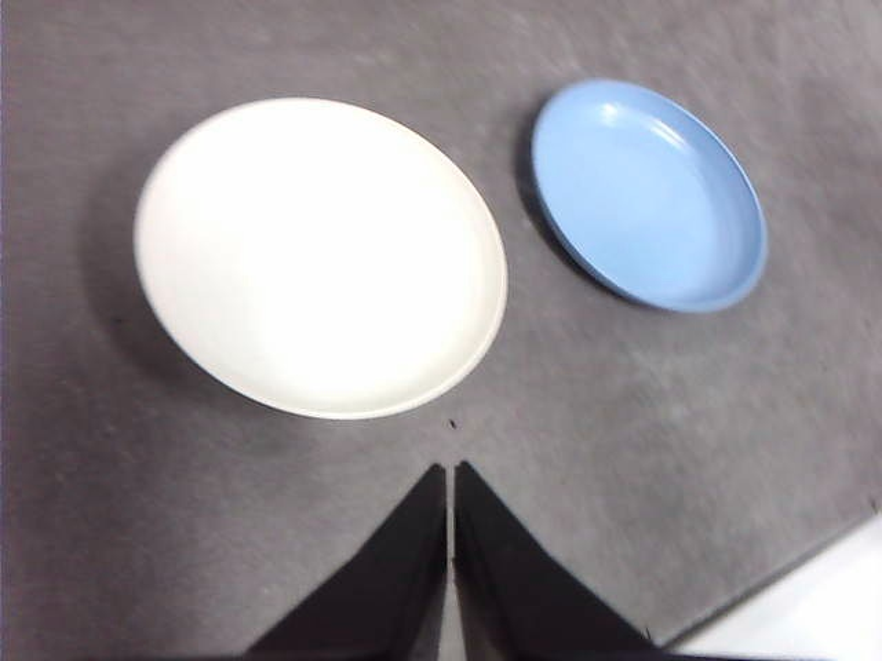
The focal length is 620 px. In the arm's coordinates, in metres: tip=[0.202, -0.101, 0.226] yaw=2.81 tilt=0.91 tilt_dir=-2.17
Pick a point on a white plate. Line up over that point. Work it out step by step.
White plate: pixel (319, 256)
Spot straight below the gripper: (316, 600)
Offset right in the image ≈ -0.018 m
Offset up in the image ≈ 0.184 m
Image right, in the arm's axes = (cos(yaw), sin(yaw)) = (cos(2.81), sin(2.81)) = (-0.946, 0.326)
Image up, in the arm's axes = (-sin(yaw), cos(yaw)) = (-0.326, -0.946)
Move = offset right * image right + offset up * image up = -0.018 * (-0.946, 0.326) + 0.184 * (-0.326, -0.946) = (-0.043, -0.180) m
Goal = tip + move = (0.202, -0.101) + (-0.043, -0.180) = (0.159, -0.281) m
Distance to move = sqrt((-0.043)^2 + (-0.180)^2) = 0.185 m
Already lined up (within 0.02 m)? 0.185 >= 0.02, so no
